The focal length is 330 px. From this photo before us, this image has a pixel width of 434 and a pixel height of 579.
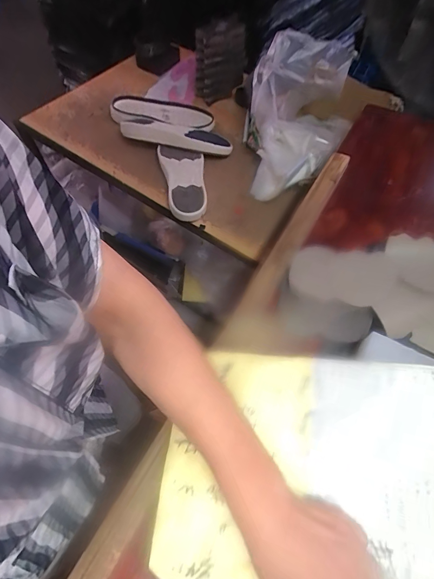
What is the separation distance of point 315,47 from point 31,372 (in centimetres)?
89.0

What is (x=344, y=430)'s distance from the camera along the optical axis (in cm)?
32.3

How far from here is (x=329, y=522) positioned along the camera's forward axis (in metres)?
0.258

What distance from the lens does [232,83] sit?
0.989 metres

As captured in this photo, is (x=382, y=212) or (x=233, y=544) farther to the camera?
(x=382, y=212)

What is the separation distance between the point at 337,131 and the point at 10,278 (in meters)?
0.946

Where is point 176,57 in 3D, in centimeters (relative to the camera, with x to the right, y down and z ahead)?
(-13.7, -78.1, 112.3)

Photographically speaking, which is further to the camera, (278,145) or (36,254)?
(278,145)

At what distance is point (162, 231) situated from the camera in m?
1.122

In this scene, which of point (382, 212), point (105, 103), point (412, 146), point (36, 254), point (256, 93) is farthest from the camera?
point (105, 103)

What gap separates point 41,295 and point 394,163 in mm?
741

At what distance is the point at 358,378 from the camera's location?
33.2 cm

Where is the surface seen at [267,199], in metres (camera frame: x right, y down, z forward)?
(0.121, -0.216, 0.805)

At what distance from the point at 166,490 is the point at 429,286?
39.6 centimetres

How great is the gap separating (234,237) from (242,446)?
51.0cm

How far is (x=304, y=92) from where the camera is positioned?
84.3 cm

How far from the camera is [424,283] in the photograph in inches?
17.27

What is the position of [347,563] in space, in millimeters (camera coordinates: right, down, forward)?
(96, 200, 244)

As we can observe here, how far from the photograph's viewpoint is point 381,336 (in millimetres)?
400

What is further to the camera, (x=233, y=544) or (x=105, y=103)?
(x=105, y=103)

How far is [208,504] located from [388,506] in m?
0.162

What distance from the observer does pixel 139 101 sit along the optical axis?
0.957m

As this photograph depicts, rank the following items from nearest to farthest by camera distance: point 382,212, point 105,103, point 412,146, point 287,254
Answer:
1. point 287,254
2. point 382,212
3. point 412,146
4. point 105,103
